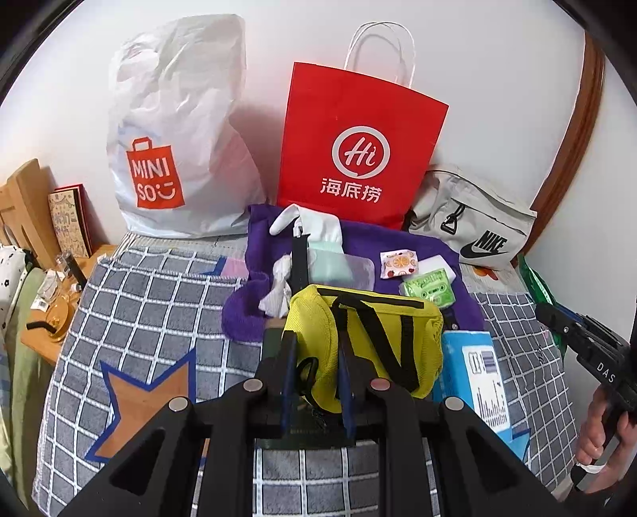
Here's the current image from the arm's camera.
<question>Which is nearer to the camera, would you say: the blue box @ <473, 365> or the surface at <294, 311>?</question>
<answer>surface at <294, 311></answer>
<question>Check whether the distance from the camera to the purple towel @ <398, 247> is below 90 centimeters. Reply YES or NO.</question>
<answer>YES</answer>
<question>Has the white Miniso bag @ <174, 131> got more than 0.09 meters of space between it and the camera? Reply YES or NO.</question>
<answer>YES</answer>
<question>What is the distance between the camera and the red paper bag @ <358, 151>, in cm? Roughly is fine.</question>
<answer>32</answer>
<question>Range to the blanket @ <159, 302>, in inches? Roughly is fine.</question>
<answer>11</answer>
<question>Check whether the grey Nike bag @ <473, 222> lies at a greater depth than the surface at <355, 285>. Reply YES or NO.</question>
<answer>YES</answer>
